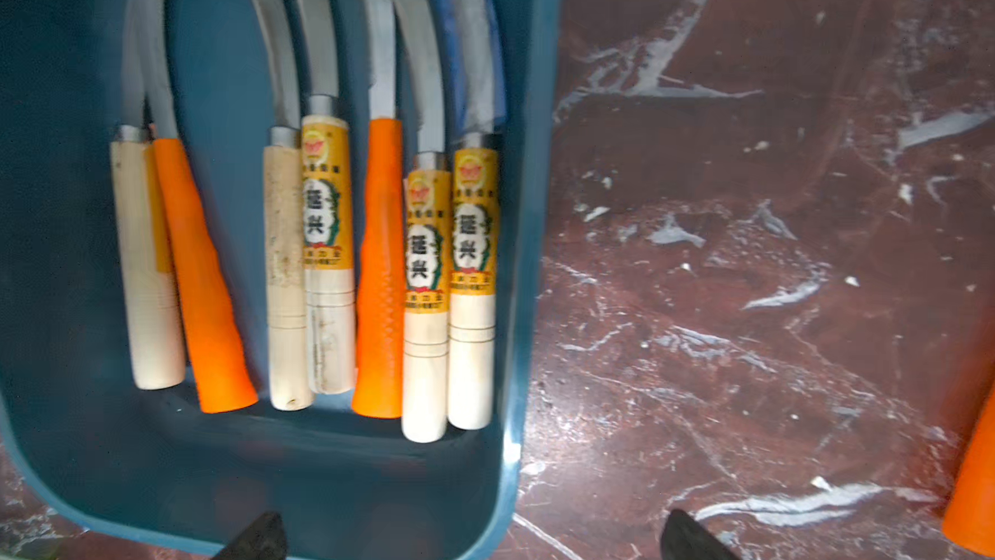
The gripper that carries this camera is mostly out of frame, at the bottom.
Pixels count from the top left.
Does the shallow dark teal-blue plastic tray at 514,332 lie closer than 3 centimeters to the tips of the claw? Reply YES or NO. NO
